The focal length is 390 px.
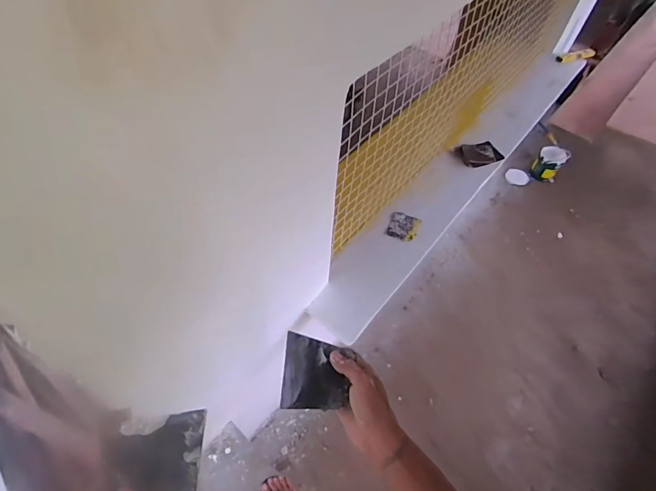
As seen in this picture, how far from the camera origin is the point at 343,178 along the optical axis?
1.166 metres

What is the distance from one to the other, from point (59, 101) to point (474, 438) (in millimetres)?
2093

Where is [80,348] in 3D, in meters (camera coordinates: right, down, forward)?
(-0.765, 0.319, 1.213)

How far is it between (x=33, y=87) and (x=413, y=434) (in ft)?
6.535

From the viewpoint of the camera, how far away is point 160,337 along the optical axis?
1320 mm

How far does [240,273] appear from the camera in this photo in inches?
52.13

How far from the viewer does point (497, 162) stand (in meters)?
1.816

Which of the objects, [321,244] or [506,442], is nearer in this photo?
[321,244]

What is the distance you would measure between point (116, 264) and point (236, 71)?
72.3 cm

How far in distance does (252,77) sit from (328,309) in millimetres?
852

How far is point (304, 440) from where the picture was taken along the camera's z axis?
1.857 metres

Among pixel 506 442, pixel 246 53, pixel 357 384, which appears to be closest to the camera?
pixel 357 384

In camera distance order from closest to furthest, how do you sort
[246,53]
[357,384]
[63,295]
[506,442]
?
[357,384], [63,295], [246,53], [506,442]

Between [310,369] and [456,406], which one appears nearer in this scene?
[310,369]

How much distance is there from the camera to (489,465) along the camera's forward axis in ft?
6.203

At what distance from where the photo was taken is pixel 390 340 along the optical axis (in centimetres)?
214.6

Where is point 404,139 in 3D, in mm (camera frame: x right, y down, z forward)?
(267, -374, 1381)

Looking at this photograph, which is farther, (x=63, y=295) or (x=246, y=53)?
(x=246, y=53)

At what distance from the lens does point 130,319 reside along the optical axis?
4.120 ft

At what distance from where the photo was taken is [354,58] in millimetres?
1175

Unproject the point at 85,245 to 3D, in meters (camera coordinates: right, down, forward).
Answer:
(-0.701, -0.001, 1.126)

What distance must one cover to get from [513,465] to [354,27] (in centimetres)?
196.3

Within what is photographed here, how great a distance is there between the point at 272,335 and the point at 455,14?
116.3 cm
